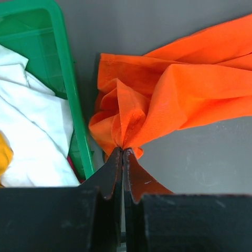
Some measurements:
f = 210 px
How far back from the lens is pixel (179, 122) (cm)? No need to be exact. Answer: Close to 21 centimetres.
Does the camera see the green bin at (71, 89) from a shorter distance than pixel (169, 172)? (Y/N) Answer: Y.
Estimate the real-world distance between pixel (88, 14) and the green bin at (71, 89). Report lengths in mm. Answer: They're about 110 millimetres apart.
